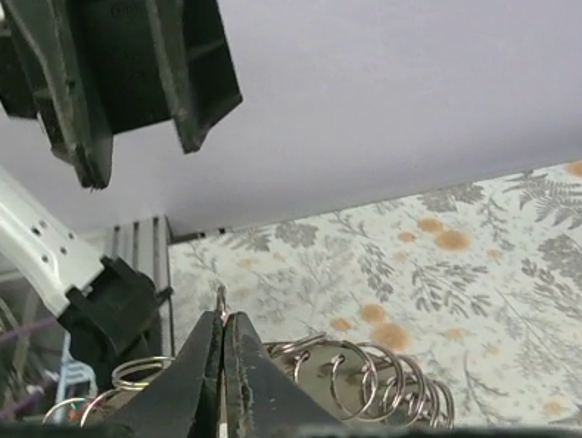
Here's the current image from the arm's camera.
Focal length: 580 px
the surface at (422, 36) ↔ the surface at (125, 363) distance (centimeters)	55.2
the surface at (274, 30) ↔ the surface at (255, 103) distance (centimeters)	9.9
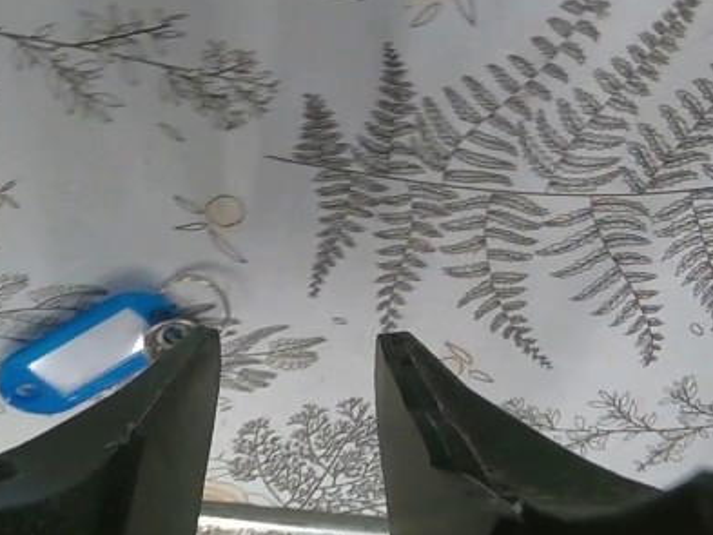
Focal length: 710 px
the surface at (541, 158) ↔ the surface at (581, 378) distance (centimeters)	6.8
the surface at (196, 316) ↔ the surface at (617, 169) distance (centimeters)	10.6
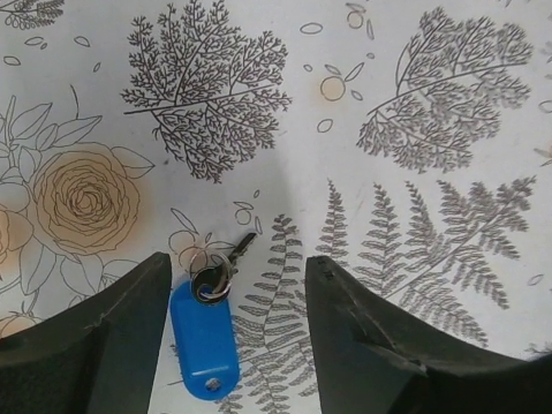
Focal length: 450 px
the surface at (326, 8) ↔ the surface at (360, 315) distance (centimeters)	11.6
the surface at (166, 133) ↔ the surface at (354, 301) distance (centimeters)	9.3
